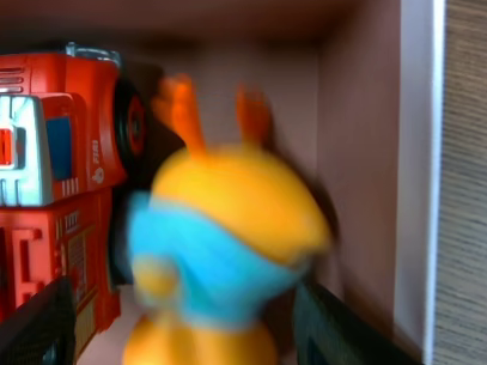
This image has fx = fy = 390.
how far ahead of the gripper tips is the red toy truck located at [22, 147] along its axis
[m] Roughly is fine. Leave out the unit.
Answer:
0.02
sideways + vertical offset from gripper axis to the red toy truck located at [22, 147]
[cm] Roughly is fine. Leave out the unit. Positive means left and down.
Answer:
[4, -3]
